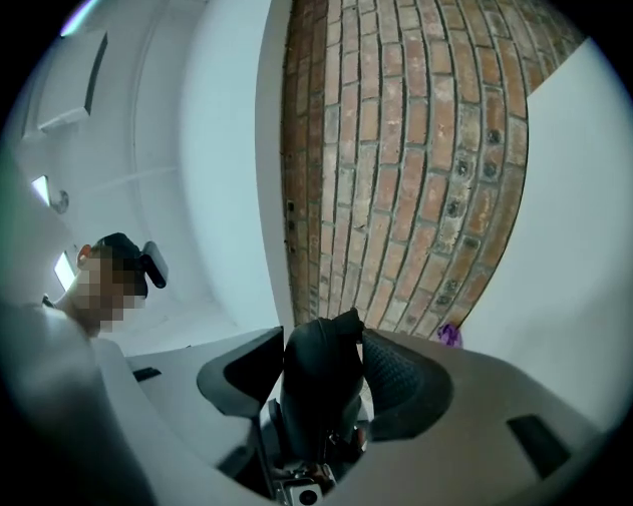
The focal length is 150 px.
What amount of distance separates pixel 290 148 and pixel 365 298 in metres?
0.607

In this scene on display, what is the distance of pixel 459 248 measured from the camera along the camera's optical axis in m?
0.283

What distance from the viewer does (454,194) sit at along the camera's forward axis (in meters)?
0.255

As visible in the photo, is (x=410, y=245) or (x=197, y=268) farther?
(x=197, y=268)

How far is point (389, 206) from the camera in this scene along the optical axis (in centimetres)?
36.4

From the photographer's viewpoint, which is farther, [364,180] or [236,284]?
[236,284]

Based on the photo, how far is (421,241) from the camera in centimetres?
34.1

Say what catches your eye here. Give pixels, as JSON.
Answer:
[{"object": "case", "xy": [315, 392]}]

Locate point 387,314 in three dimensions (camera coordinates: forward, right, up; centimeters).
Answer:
(48.0, 25.0, -21.6)

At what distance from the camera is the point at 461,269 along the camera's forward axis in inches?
11.45

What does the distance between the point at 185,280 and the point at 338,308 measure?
7.093 feet

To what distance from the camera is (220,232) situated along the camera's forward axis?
793mm

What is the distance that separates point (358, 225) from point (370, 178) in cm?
13.9

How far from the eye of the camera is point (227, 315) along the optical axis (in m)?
1.696

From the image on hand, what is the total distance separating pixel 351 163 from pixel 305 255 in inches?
15.29

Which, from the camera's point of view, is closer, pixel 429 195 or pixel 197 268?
pixel 429 195

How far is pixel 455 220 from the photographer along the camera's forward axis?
0.271 metres

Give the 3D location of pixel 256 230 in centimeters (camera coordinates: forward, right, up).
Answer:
(52.4, -21.7, 8.0)
